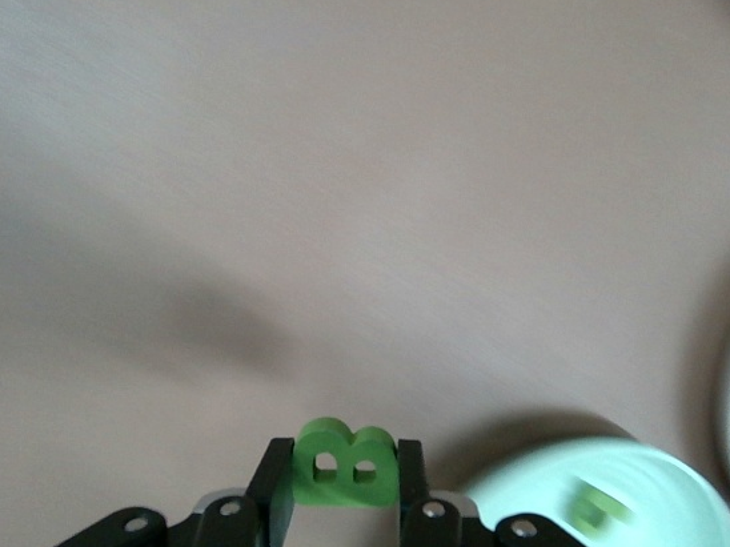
Which is nearer to the camera, would you say: pixel (256,281) or the small green letter at pixel (600,506)? Looking at pixel (256,281) and the small green letter at pixel (600,506), the camera sits closer to pixel (256,281).
From this vantage point, how far off is the pale green round plate at pixel (641,523) (mm)? The distance between the lens and the pale green round plate at pixel (641,523) is 262 millimeters.
At what distance from the camera does pixel (219,281) appear (mm)? The camera is separated from pixel (219,281) by 213 millimeters.
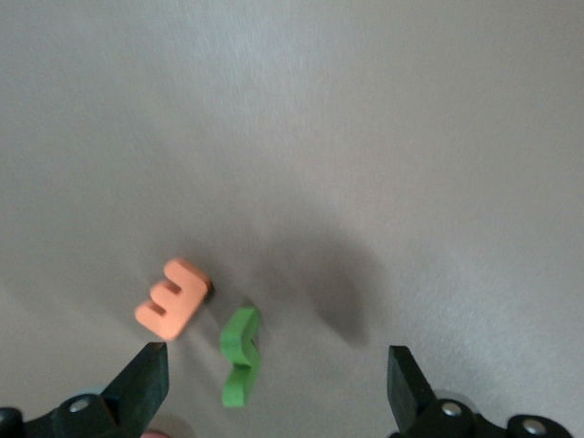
Which is nearer to the camera, would you say: the green letter at pixel (239,357) or pixel (121,278)? Looking at the green letter at pixel (239,357) and pixel (121,278), the camera sits closer to the green letter at pixel (239,357).
From this vantage point, how far off is pixel (550,265) (mm)? The distance between the lens and pixel (550,265) is 161 millimeters.
At what distance from the camera does pixel (370,308) appear (mm)? The camera is separated from pixel (370,308) by 166 millimeters.
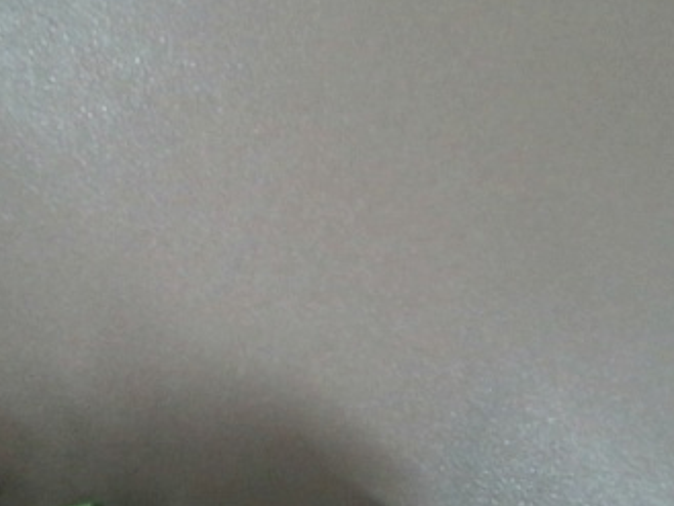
From this vantage point, how far off is pixel (537,269) (mm)? The distance between the lens and pixel (537,269) is 162 millimeters.
At what distance from the camera does pixel (359,187) appear (mm)? The camera is separated from pixel (359,187) by 155 millimeters.
